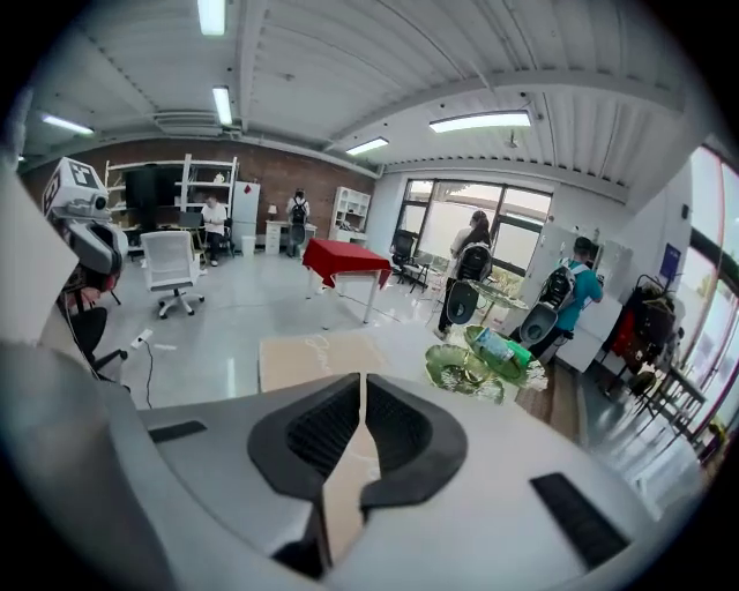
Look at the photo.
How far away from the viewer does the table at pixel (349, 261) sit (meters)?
1.516 m.

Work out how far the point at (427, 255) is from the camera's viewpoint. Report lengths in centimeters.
412.2 cm.

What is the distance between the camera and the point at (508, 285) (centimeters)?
267.5 cm.

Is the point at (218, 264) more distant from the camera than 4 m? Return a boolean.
False

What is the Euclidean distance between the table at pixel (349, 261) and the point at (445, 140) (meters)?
2.980 m.

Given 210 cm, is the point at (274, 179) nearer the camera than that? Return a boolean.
False

